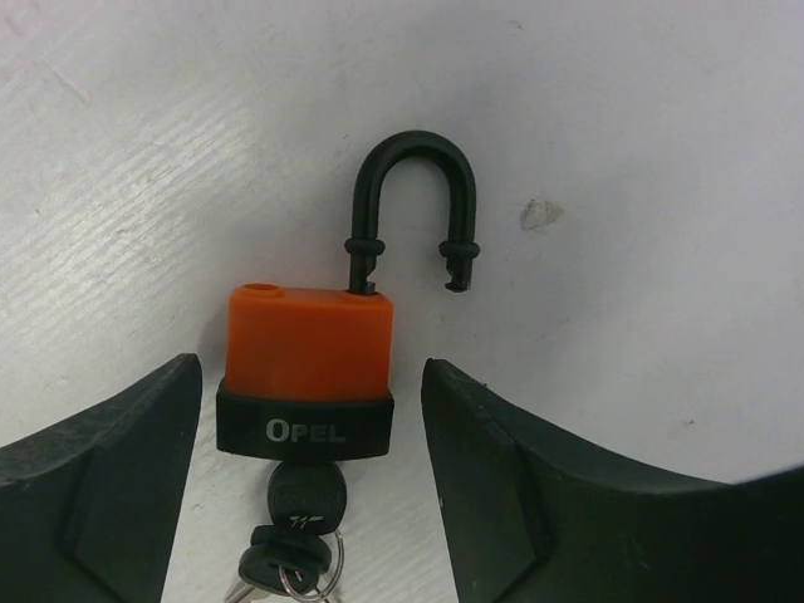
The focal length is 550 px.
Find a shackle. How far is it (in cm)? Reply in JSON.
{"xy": [426, 145], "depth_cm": 13.5}
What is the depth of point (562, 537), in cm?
6.6
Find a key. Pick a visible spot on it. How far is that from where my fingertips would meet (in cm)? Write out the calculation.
Where the fingertips would meet: pixel (310, 367), depth ≈ 14.9 cm
Key: pixel (308, 486), depth ≈ 14.6 cm
Forward = object depth − fingertip depth = 14.6 − 14.9 = -0.3 cm
Right of the fingertips ≈ 0.0 cm
Down from the fingertips ≈ 3.2 cm
Total distance = √(forward² + right² + down²) = √((-0.3)² + 0.0² + 3.2²) = 3.2 cm
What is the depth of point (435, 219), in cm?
14.7
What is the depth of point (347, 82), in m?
0.136
